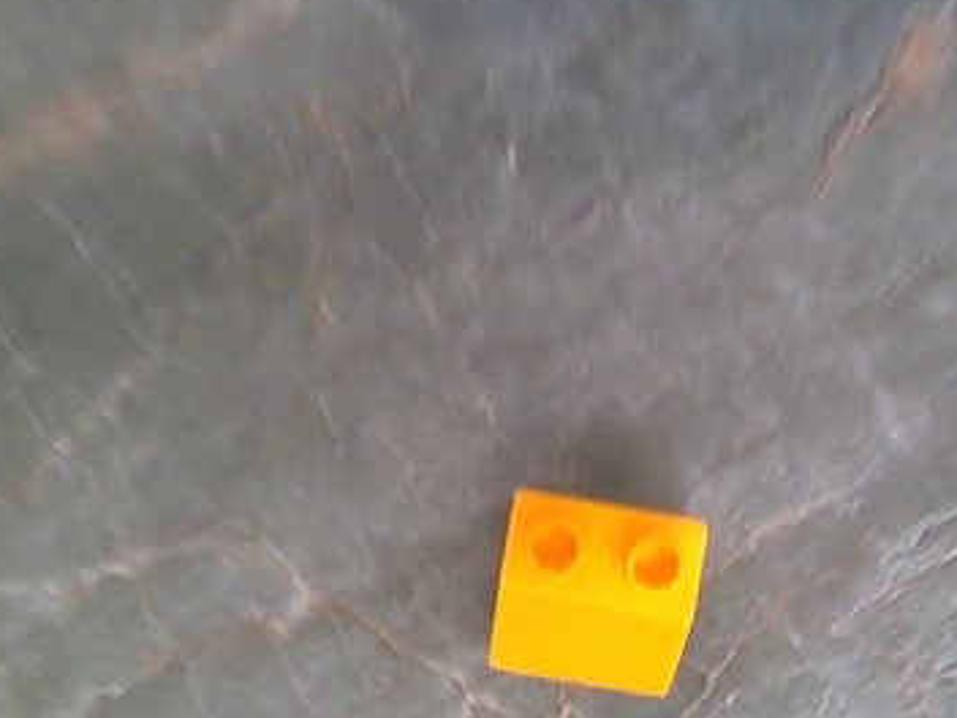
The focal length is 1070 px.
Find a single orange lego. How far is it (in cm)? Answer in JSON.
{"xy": [596, 591], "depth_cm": 17.1}
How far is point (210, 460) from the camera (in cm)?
19.9
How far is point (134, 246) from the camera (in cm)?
20.1
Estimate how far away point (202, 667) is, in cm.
19.7
